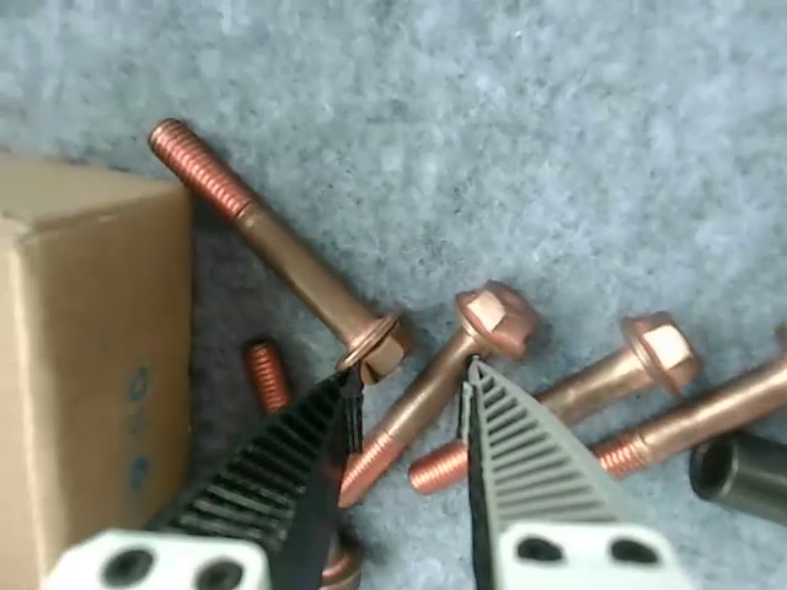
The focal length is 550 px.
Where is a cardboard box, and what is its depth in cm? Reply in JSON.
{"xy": [86, 370], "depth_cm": 10.0}
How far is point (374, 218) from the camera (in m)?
0.127
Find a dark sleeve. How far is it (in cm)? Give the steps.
Location: (738, 472)
Endpoints: (732, 508), (755, 435)
Size in pixels = √((755 - 732)² + (508 - 435)²) = 77 px
Real size ≈ 1.7 cm
Distance = focal length · real size / size in pixels = 550 · 1.7 / 77 = 12.1 cm
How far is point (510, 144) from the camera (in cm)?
11.7
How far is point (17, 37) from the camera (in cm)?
12.4
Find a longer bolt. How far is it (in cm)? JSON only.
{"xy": [264, 240], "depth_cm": 12.3}
